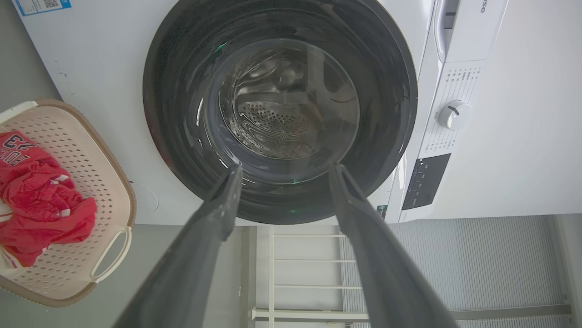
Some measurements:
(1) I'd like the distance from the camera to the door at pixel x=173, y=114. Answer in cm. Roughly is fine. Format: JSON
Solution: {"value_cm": 42}
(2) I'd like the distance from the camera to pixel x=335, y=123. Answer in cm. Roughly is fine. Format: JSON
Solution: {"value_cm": 47}
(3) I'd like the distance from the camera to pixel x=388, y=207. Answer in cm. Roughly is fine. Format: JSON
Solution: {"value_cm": 56}
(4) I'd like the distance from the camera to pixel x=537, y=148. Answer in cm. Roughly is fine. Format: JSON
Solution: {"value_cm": 50}
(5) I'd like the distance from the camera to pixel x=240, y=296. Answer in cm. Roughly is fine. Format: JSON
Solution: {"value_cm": 177}
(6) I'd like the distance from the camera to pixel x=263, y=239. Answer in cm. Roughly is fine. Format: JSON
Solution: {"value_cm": 204}
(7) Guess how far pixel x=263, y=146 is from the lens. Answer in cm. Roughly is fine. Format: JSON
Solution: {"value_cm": 54}
